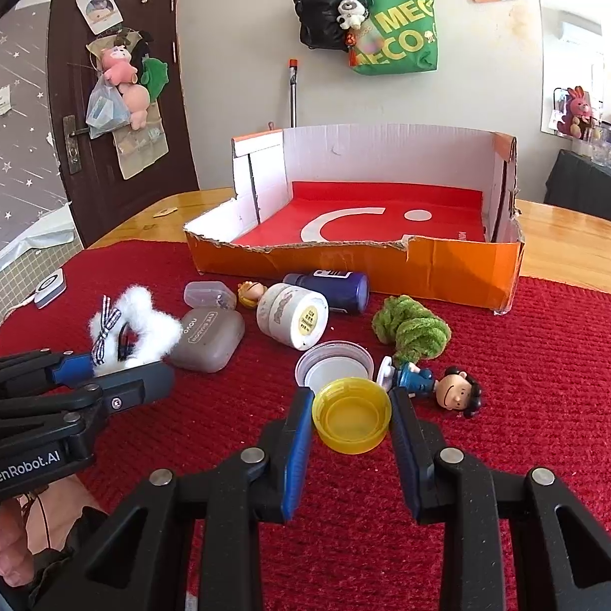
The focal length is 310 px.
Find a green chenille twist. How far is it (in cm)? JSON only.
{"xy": [412, 327], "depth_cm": 15.6}
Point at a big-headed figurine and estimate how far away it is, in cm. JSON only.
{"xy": [439, 389], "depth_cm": 14.1}
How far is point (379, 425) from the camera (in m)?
0.113
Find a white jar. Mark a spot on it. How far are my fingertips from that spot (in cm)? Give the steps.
Where the fingertips would meet: pixel (352, 405), depth ≈ 12.9 cm
White jar: pixel (292, 316), depth ≈ 16.5 cm
Forward = object depth - fingertip depth = 16.5 - 12.9 = 3.6 cm
Right of the fingertips ≈ -3.2 cm
Down from the fingertips ≈ -3.8 cm
Distance = √(forward² + right² + down²) = √(3.6² + (-3.2)² + (-3.8)²) = 6.1 cm
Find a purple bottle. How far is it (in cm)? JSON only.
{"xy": [333, 289], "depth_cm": 19.6}
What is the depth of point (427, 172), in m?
0.340
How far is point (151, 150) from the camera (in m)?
1.110
